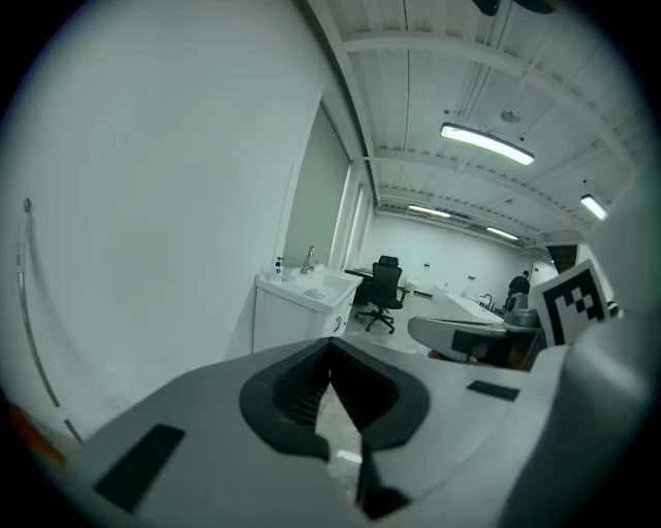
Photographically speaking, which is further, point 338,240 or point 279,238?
point 338,240

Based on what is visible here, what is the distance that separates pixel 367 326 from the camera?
217.5 cm

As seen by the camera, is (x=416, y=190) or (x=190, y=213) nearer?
(x=190, y=213)

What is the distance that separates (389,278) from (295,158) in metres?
2.203

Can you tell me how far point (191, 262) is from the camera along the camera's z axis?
19.70 inches

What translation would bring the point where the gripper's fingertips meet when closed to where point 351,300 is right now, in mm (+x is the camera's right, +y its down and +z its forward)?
(201, 320, 1422)

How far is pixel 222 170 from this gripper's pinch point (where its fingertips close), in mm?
758

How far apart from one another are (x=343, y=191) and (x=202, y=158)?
2.293 m

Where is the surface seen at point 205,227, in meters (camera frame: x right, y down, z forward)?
(-0.511, -0.147, 0.525)

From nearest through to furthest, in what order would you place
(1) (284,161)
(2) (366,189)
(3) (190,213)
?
(3) (190,213) < (1) (284,161) < (2) (366,189)

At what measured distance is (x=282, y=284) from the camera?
963mm

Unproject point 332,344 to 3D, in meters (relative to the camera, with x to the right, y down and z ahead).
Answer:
(0.001, 0.055, 0.098)

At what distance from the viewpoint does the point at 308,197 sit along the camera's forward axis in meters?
1.533

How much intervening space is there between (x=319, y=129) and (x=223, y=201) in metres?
1.425

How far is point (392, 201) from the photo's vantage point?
14.143 feet

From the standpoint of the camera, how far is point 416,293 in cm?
449.9

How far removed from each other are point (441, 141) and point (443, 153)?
290 mm

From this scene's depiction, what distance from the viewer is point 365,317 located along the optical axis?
248.0 cm

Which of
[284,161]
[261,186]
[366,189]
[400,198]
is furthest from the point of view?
[400,198]

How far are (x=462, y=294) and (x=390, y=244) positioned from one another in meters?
2.837

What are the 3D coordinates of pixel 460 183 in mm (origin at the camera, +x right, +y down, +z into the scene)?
(2635, -1649, 2433)

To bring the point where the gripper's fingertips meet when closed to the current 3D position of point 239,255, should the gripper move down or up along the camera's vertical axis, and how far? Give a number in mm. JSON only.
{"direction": "up", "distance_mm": 96}

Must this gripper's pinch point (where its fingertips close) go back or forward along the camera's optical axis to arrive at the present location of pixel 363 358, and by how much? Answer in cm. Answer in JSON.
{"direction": "back", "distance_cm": 3.4}

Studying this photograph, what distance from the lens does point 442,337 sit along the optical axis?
114mm

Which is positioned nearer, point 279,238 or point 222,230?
point 222,230

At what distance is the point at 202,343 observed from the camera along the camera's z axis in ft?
1.926

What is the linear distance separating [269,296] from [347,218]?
200.1 centimetres
